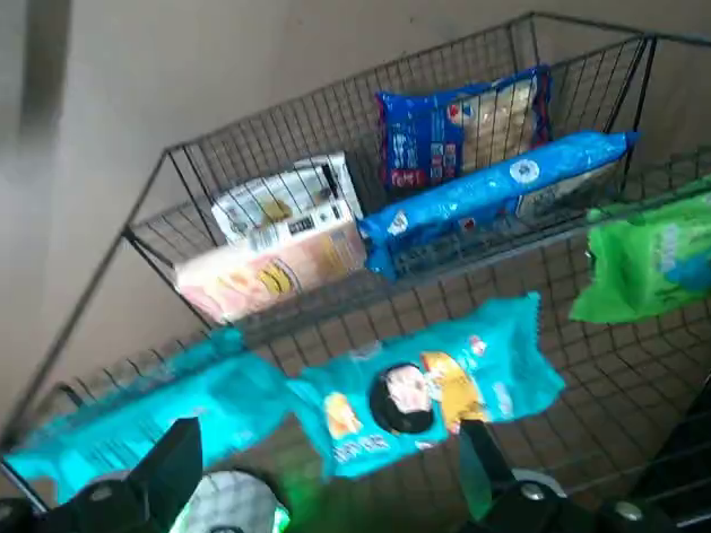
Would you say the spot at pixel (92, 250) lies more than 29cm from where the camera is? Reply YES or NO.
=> YES
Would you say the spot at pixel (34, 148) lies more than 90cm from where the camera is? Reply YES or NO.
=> NO
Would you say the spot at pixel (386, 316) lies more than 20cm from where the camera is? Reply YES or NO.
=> YES
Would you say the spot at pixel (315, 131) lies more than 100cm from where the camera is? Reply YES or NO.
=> NO
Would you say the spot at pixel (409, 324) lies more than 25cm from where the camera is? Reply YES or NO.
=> YES
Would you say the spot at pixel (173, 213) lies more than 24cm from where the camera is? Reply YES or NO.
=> YES
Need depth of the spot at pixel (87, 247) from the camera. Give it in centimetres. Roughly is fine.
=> 54
